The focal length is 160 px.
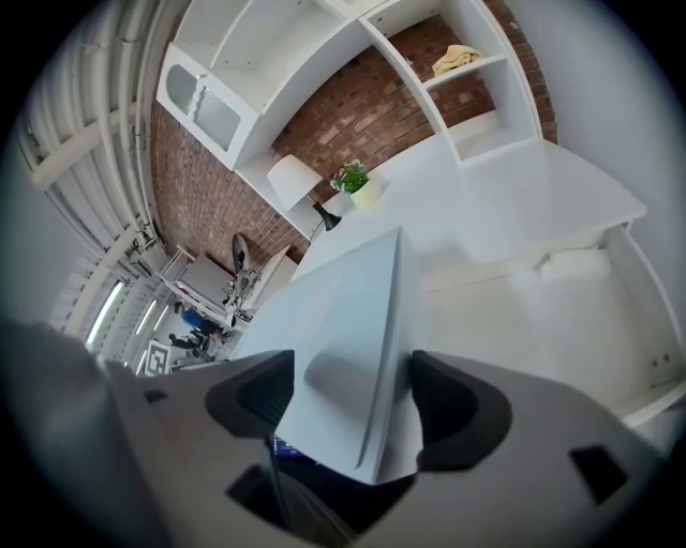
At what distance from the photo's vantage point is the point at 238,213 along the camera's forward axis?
3.899 ft

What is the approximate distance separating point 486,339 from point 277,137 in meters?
1.126

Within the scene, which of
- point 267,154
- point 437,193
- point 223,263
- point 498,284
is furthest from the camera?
point 223,263

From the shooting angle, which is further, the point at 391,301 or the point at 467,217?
the point at 467,217

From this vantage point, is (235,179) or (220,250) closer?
(235,179)

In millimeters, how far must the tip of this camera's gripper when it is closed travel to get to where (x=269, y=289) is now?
1169

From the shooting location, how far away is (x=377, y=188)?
602 mm

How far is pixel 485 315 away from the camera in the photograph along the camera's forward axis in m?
0.211

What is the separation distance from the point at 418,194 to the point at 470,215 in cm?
21.3

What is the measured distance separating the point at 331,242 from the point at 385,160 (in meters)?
0.487

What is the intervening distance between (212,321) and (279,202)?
408.0cm

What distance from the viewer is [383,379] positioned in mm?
69

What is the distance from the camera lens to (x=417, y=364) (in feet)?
0.232

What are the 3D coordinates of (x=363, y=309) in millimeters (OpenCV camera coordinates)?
(9, 24, 105)

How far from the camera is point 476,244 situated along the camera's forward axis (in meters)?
0.229

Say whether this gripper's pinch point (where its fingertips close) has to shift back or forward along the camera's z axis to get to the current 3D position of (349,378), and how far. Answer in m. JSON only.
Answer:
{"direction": "back", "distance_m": 0.028}

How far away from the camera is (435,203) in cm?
36.0

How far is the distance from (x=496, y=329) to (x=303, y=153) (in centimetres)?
101.8

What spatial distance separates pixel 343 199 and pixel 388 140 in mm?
364

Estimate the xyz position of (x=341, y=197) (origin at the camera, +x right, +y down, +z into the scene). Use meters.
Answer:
(-0.049, -0.407, 0.804)

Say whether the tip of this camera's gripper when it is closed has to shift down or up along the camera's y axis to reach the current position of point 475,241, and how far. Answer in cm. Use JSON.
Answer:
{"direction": "up", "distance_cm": 10.9}

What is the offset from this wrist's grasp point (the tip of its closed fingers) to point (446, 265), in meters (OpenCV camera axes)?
(0.168, -0.067, 0.142)

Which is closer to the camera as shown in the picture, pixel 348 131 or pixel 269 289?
pixel 348 131

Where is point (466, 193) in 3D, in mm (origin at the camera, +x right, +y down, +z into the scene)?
(273, -191, 307)

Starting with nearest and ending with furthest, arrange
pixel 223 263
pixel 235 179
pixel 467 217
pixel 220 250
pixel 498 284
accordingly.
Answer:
pixel 498 284, pixel 467 217, pixel 235 179, pixel 220 250, pixel 223 263

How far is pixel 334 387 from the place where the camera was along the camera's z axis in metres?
0.078

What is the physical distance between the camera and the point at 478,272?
0.837ft
